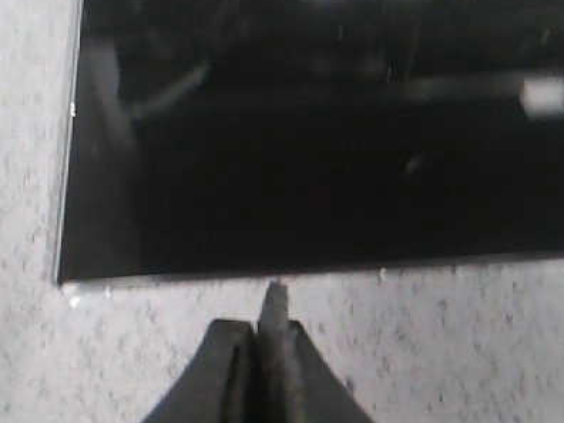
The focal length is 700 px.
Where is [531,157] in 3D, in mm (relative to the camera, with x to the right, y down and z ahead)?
(106, -23, 300)

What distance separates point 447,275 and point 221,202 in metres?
0.095

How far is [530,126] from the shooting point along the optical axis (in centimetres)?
30.8

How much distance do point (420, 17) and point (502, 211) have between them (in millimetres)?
111

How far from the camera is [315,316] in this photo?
26.7 cm

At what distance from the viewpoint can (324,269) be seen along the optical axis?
0.274 metres

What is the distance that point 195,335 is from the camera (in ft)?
0.859

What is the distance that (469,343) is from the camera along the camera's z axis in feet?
0.859

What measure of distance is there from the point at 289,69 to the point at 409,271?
0.112 meters

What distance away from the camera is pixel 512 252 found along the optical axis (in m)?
0.276

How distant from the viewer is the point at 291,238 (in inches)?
11.01

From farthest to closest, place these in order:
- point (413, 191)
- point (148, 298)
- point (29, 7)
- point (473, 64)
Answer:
point (29, 7)
point (473, 64)
point (413, 191)
point (148, 298)

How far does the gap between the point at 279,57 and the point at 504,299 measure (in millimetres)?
149

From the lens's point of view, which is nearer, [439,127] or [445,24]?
[439,127]

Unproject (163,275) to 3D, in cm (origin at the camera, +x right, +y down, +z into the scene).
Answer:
(-4.6, 2.5, 27.1)

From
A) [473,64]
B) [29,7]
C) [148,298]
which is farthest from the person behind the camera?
[29,7]

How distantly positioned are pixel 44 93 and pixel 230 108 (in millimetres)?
87

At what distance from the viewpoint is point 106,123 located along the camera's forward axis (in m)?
0.309

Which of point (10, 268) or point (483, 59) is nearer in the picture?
point (10, 268)

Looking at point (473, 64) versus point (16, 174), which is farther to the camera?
point (473, 64)

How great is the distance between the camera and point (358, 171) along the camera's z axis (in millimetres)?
296

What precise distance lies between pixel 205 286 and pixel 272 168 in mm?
60

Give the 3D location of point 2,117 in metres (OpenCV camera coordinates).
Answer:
(-0.127, -0.043, 0.315)
